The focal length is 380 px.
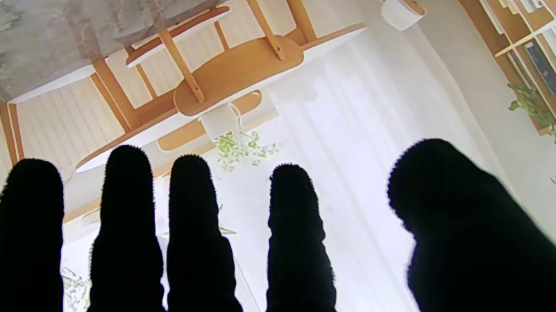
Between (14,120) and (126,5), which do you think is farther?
(14,120)

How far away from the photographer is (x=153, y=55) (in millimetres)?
477

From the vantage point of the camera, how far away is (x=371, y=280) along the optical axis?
47.8cm

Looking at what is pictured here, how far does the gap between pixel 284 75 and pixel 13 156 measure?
0.366 m

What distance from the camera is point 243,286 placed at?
455mm

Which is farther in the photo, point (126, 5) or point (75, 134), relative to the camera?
point (75, 134)

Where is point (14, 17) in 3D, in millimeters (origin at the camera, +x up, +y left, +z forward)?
(101, 191, 245)

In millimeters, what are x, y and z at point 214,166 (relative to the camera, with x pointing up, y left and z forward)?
(-13, 80, 468)

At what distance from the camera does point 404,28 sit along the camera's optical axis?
52.3cm

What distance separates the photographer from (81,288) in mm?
452

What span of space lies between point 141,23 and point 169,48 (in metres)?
0.077

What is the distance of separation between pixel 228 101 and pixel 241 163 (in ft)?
0.262

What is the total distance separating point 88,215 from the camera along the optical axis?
1.502 ft

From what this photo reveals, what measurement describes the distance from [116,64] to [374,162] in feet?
1.159

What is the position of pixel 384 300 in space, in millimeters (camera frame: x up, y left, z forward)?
(-169, -121, 479)

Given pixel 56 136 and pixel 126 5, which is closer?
pixel 126 5

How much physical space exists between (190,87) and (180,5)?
0.104m

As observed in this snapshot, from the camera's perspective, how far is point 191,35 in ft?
1.581

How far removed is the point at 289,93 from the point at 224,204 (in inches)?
6.34

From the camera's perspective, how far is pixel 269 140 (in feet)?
1.557

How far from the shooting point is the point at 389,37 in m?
0.518
